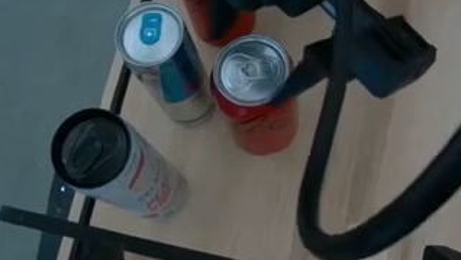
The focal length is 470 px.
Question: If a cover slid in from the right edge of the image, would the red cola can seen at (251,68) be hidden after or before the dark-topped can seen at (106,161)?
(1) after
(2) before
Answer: (2)

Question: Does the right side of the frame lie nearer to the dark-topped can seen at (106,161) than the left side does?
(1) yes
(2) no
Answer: (2)

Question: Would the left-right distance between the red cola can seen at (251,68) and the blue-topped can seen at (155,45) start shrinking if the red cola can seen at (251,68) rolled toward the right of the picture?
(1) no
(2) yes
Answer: (1)

